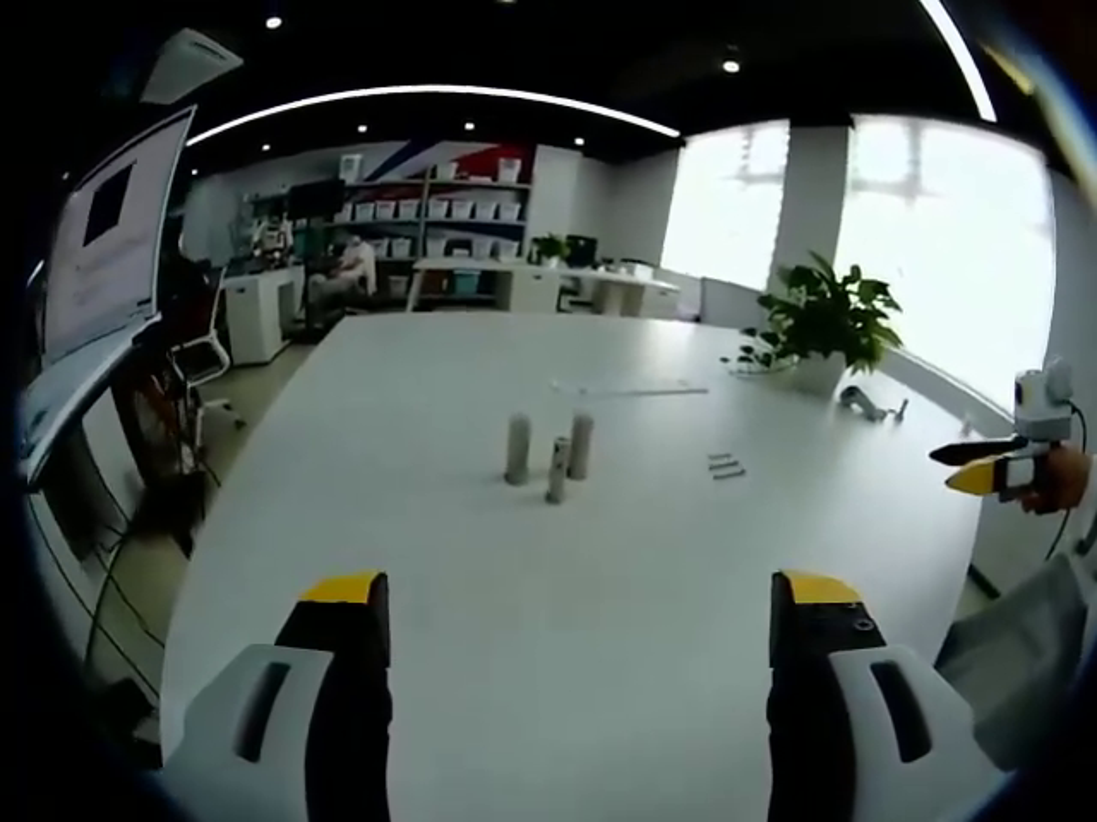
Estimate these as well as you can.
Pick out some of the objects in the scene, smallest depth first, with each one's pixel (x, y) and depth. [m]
gray cylinder: [520, 427]; 0.320 m
gray cylinder: [556, 492]; 0.323 m
gray cylinder: [581, 422]; 0.341 m
green potted plant: [825, 322]; 0.713 m
green potted plant: [551, 250]; 3.055 m
white storage bin: [437, 208]; 4.006 m
white storage bin: [509, 170]; 4.009 m
white storage bin: [460, 208]; 4.087 m
white storage bin: [400, 247]; 4.114 m
white storage bin: [484, 209]; 4.199 m
white storage bin: [508, 211]; 4.329 m
white storage bin: [482, 249]; 4.472 m
white storage bin: [508, 249]; 4.566 m

